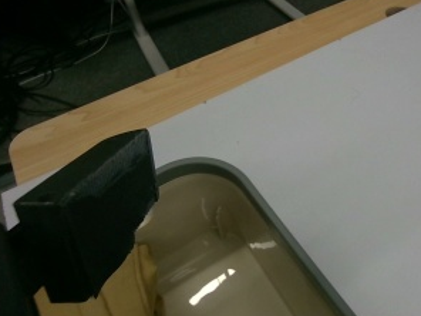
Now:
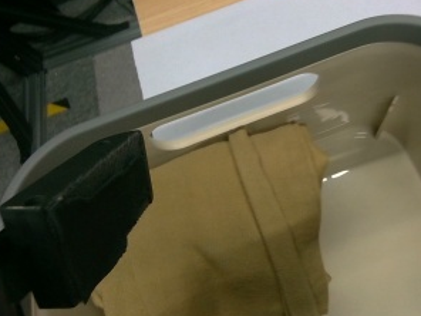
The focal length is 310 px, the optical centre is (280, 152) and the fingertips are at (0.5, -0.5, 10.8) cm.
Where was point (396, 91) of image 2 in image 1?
[217, 203]
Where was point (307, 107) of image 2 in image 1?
[146, 230]
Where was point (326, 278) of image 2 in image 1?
out of view
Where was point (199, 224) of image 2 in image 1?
out of view
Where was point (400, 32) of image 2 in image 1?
[199, 167]
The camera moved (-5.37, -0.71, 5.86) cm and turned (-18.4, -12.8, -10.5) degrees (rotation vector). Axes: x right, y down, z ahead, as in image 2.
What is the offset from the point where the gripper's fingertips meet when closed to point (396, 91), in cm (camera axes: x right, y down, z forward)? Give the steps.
In image 1: (217, 203)
Lens distortion: small
With the camera's turn undone = (217, 203) rotated by (18.4, 12.8, 10.5) degrees = (288, 97)
Parallax in x = 288 - 396 = -108 px
Pixels from centre = 288 - 280 = 8 px
Depth = (focal length * move right - pixels from centre * move ahead) / parallax = (310 * (-5.37) - 8 * 5.86) / (-108) = (-1664.7 - 46.88) / (-108) = -1711.58 / (-108) = 15.8 cm
Right of the camera = (x - centre x) * depth / focal length = (396 - 280) * 15.8 / 310 = 5.9 cm
Down from the camera = (y - centre y) * depth / focal length = (91 - 152) * 15.8 / 310 = -3.1 cm
From the fingertips = (right, down, depth) - fingertips = (5.9, -3.1, 15.8) - (0.5, -0.5, 10.8) = (5.4, -2.6, 5.0) cm
Between the fingers? no
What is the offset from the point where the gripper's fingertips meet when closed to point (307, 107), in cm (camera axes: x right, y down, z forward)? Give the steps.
In image 1: (146, 230)
Lens distortion: small
With the camera's turn undone = (146, 230) rotated by (18.4, 12.8, 10.5) degrees = (222, 110)
Parallax in x = 222 - 307 = -85 px
Pixels from centre = 222 - 280 = -58 px
Depth = (focal length * move right - pixels from centre * move ahead) / parallax = (310 * (-5.37) - (-58) * 5.86) / (-85) = (-1664.7 - (-339.88)) / (-85) = -1324.82 / (-85) = 15.6 cm
Right of the camera = (x - centre x) * depth / focal length = (307 - 280) * 15.6 / 310 = 1.4 cm
Down from the camera = (y - centre y) * depth / focal length = (107 - 152) * 15.6 / 310 = -2.3 cm
From the fingertips = (right, down, depth) - fingertips = (1.4, -2.3, 15.6) - (0.5, -0.5, 10.8) = (0.9, -1.8, 4.8) cm
Between the fingers? no
